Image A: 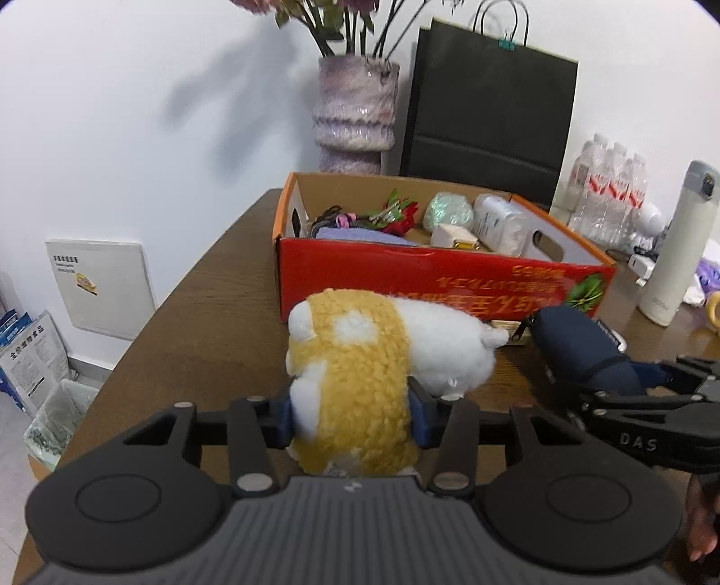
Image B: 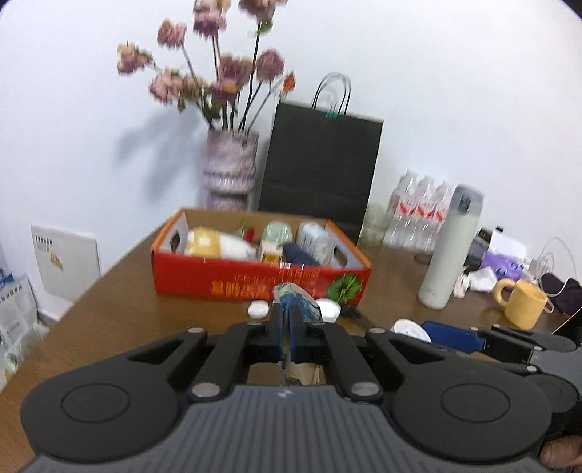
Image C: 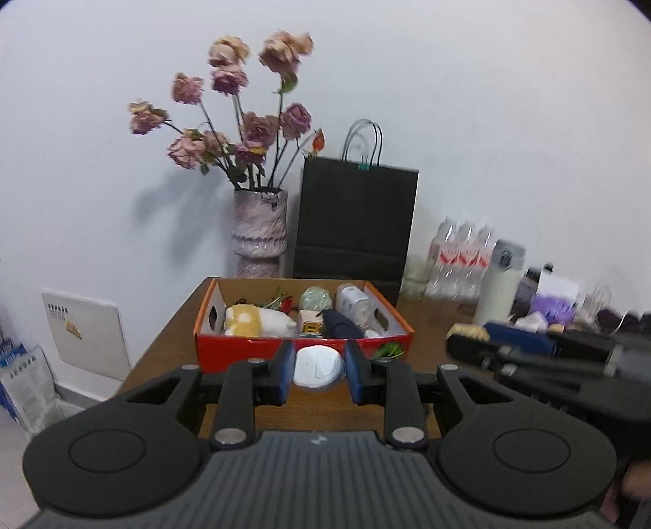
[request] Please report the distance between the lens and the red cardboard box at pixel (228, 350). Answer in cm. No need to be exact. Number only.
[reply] 39
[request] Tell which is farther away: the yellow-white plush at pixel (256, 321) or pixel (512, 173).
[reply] pixel (512, 173)
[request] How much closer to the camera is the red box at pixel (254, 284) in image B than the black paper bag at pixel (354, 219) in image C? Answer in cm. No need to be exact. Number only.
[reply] 27
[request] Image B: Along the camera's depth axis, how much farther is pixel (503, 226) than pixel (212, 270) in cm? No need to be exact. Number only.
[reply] 38
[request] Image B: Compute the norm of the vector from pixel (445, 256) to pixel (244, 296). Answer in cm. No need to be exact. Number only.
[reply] 34
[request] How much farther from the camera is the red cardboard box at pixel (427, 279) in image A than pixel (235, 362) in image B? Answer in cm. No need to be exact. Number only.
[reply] 16
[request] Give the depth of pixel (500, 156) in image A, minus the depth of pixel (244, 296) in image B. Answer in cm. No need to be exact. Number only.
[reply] 7
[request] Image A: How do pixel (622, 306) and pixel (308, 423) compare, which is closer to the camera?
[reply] pixel (308, 423)
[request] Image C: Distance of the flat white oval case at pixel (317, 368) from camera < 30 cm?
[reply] Yes
